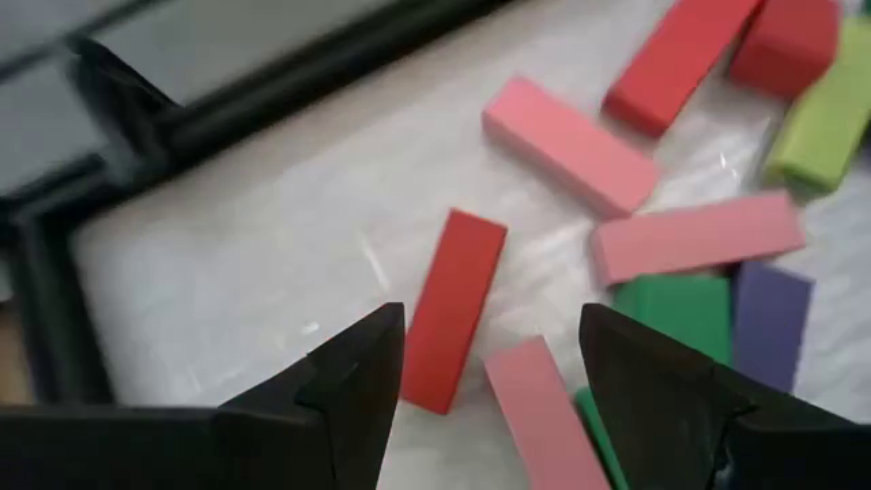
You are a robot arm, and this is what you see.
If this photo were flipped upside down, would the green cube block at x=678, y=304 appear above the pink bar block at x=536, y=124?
yes
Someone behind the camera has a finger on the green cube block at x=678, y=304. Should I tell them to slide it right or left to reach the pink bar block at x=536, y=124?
left
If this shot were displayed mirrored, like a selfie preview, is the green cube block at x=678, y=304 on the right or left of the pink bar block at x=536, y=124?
left
